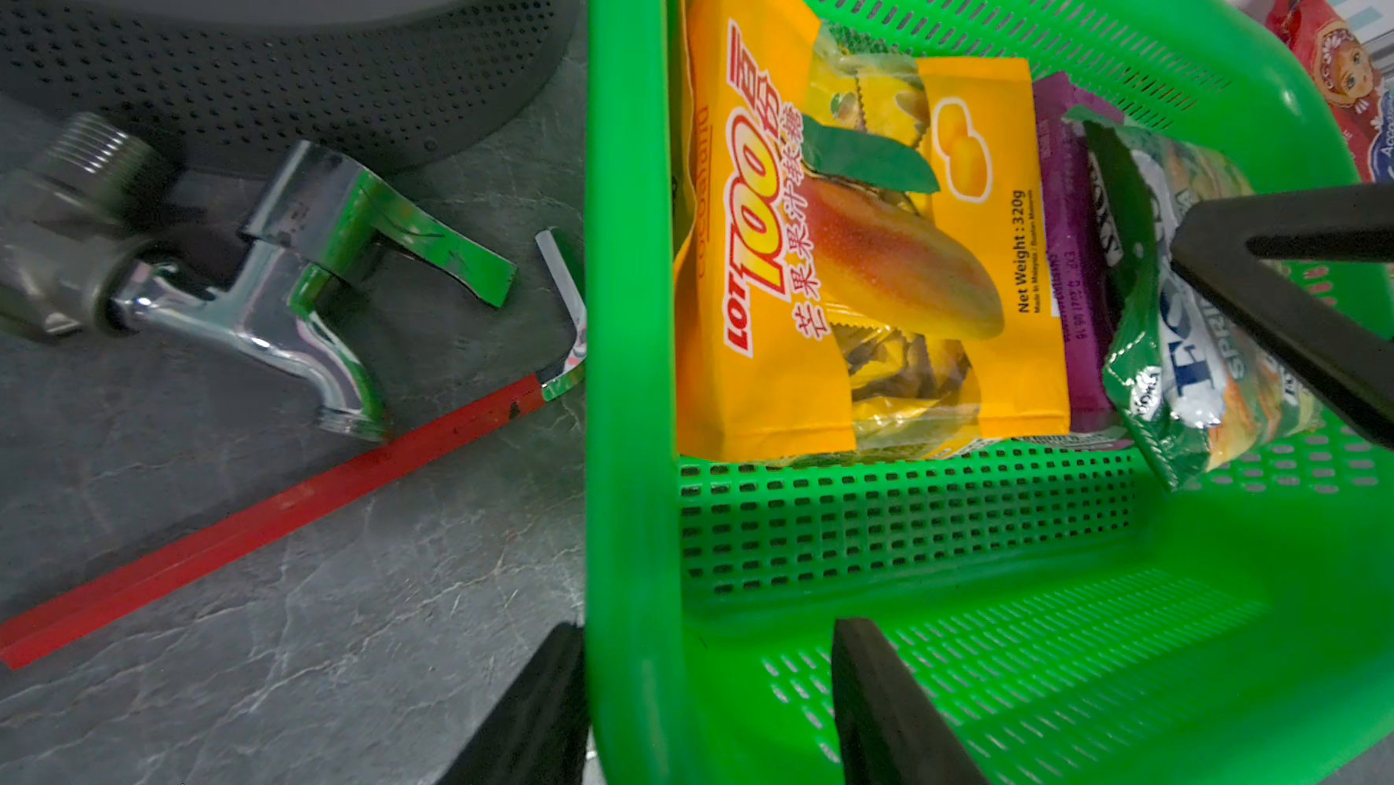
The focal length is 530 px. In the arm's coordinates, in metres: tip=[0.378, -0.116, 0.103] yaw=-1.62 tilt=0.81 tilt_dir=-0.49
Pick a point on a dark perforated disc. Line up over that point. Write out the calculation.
Dark perforated disc: at (396, 90)
Spot straight below the gripper: (592, 582)
Offset right in the picture ≈ -0.074 m
Offset up in the picture ≈ 0.151 m
Picture right, in the arm's axes = (cos(yaw), sin(yaw)) = (cos(-1.62), sin(-1.62)) = (-0.049, -0.999)
Picture up, in the arm's axes = (-sin(yaw), cos(yaw)) = (0.999, -0.049)
Move = offset right · picture right + offset up · picture up = -0.074 · (-0.049, -0.999) + 0.151 · (0.999, -0.049) = (0.154, 0.067) m
Target = tip + move = (0.378, -0.116) + (0.154, 0.067) = (0.532, -0.049) m
Distance to move = √(0.154² + 0.067²) = 0.168 m
Already lined up (within 0.02 m)? 0.168 ≥ 0.02, so no
